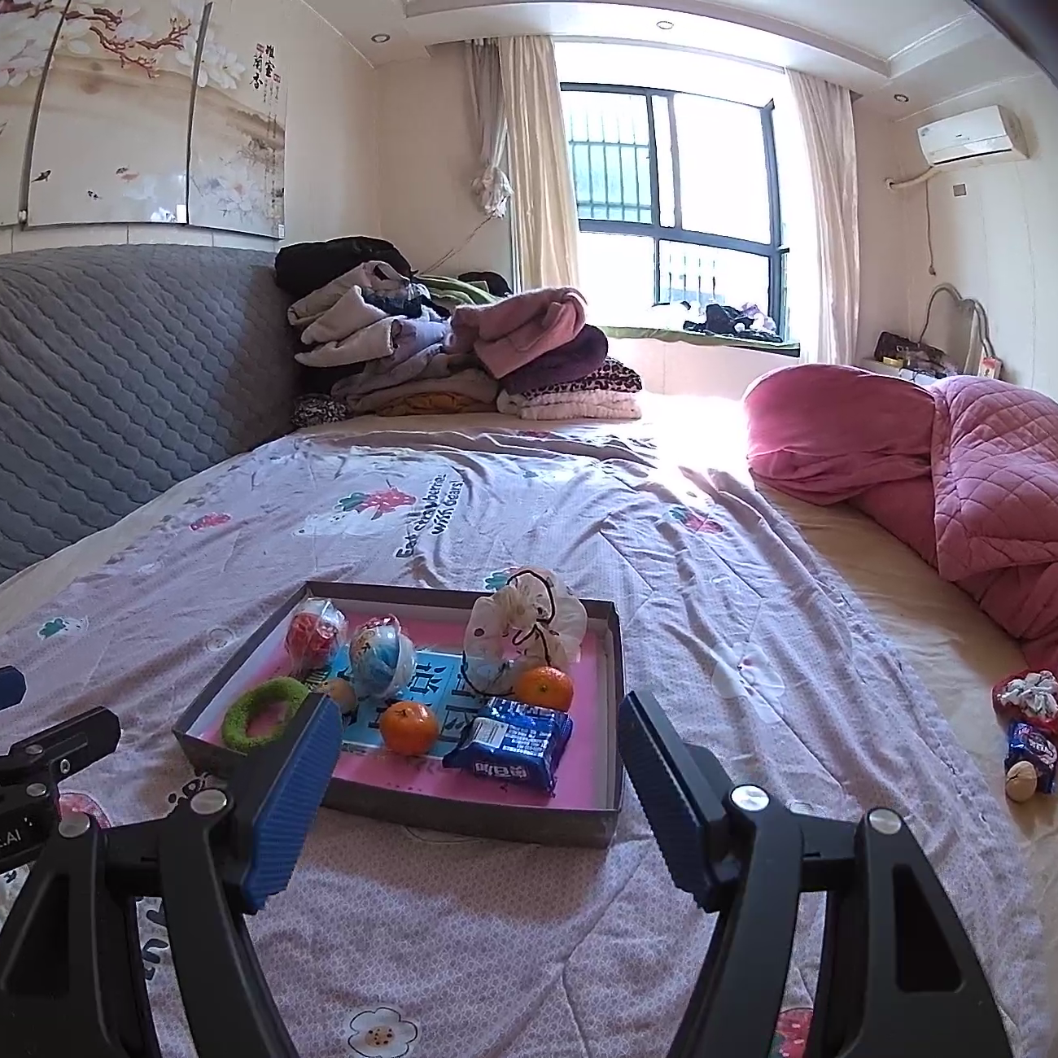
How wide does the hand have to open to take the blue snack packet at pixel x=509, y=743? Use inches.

Probably around 2.5 in.

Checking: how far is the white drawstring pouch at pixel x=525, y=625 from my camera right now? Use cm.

Somewhere near 38.2 cm.

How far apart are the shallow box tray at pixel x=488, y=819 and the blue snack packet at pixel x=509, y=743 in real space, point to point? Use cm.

It's about 5.3 cm.

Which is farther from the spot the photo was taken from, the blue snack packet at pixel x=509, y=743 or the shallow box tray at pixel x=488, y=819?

That would be the blue snack packet.

